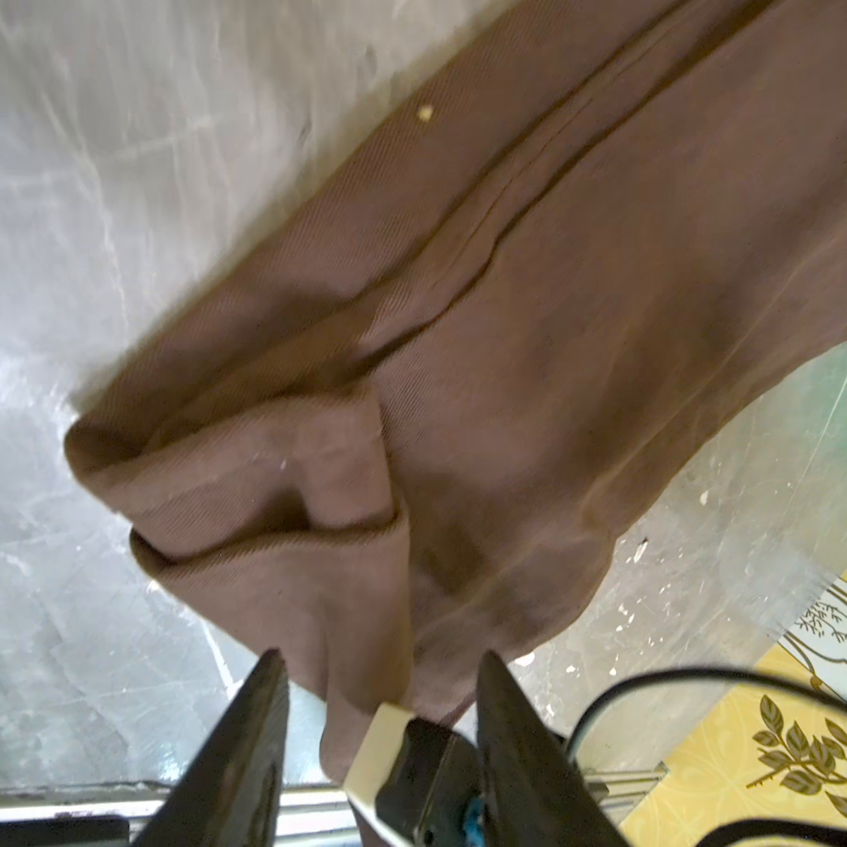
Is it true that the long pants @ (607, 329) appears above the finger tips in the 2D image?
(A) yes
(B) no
A

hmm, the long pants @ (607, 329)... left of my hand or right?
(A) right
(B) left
A

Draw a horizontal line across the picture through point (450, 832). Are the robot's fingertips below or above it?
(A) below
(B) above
B

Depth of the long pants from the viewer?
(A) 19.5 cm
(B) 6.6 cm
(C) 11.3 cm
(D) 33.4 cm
A

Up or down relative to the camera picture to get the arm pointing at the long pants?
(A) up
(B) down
A

